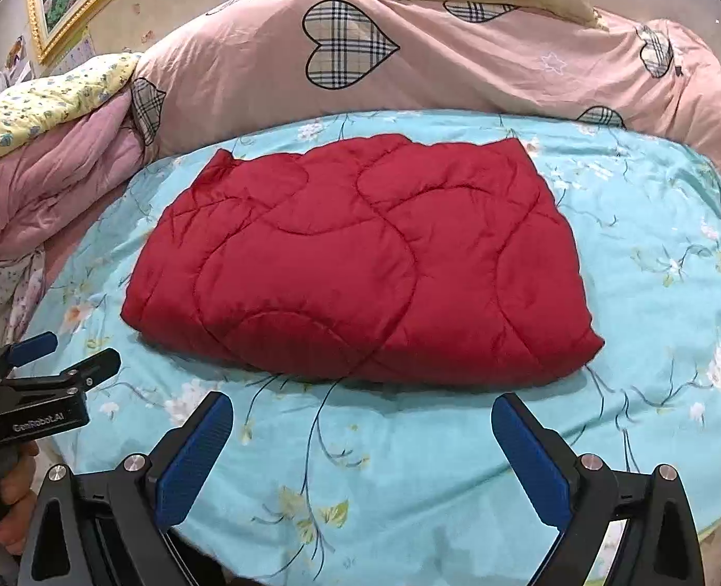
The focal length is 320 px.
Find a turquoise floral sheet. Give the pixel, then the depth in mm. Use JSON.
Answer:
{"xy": [456, 466], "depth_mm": 203}

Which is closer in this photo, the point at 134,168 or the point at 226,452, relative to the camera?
the point at 226,452

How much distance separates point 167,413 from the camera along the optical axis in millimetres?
281

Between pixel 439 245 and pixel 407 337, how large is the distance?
0.261ft

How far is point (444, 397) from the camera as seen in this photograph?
24.5cm

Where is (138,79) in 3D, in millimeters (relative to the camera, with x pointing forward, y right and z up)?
(564, -601, 588)

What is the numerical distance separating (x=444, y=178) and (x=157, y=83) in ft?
2.61

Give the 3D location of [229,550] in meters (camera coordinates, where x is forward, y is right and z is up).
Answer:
(0.190, -0.112, -0.219)

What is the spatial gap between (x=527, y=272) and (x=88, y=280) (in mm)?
725

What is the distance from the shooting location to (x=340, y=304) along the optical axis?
23.6 centimetres

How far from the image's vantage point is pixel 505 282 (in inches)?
8.92

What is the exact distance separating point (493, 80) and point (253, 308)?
623 millimetres

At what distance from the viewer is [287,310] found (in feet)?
0.81

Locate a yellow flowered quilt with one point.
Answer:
(40,107)

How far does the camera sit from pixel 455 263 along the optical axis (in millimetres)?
238

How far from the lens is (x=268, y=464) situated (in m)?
0.25

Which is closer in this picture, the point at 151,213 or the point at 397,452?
the point at 397,452

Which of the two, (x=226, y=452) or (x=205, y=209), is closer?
(x=226, y=452)

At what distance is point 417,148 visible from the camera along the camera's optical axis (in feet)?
1.14
